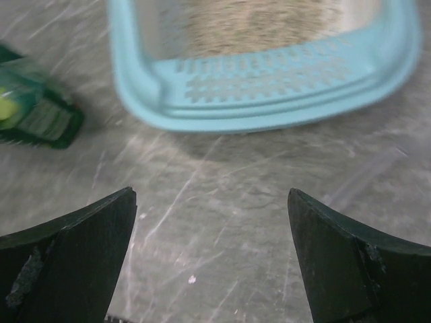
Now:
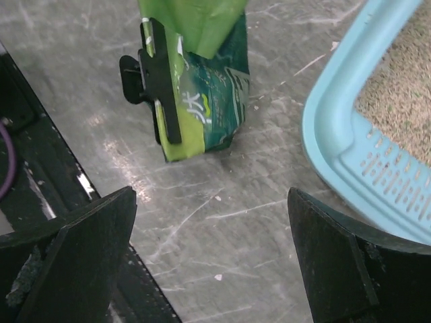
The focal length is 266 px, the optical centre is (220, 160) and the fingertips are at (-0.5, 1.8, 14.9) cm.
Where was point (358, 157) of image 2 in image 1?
[180, 91]
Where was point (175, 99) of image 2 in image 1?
out of view
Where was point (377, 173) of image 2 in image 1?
[206, 91]
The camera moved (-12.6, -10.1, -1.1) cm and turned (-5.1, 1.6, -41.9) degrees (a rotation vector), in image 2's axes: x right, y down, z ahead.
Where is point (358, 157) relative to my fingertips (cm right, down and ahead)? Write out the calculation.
Match in image 1: (180, 91)
Lens distortion: small
With the camera's turn undone = (180, 91) rotated by (5.1, -1.6, 41.9) degrees = (238, 55)
Parallax in x = 238 - 358 = -120 px
Pixels from centre = 238 - 220 = 18 px
Depth = (focal length * move right - pixels from centre * move ahead) / parallax = (266 * (-12.6) - 18 * (-1.1)) / (-120) = (-3351.6 - (-19.8)) / (-120) = -3331.8 / (-120) = 27.8 cm
Right of the camera ≈ 14.6 cm
Down from the camera ≈ -0.3 cm
Offset = (right, down, depth) - fingertips = (14.6, -0.3, 27.8) - (-0.5, 1.8, 14.9) = (15.1, -2.1, 12.9) cm
Between the fingers? no
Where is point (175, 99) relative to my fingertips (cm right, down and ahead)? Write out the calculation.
Match in image 1: out of view, so can't triangulate
Depth by eye ≈ 21.1 cm
Right of the camera = (x - centre x) * depth / focal length = (175 - 220) * 21.1 / 266 = -3.6 cm
Down from the camera = (y - centre y) * depth / focal length = (99 - 160) * 21.1 / 266 = -4.8 cm
Offset = (right, down, depth) - fingertips = (-3.6, -4.8, 21.1) - (-0.5, 1.8, 14.9) = (-3.1, -6.6, 6.2) cm
Between the fingers? no
